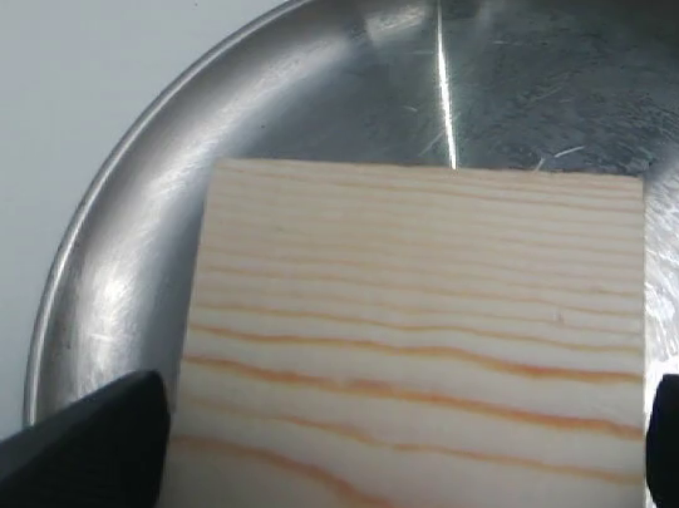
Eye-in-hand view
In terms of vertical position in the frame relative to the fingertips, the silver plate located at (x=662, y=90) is further up.
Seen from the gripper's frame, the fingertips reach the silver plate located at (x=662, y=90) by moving 3 inches right, 2 inches up and 4 inches forward.
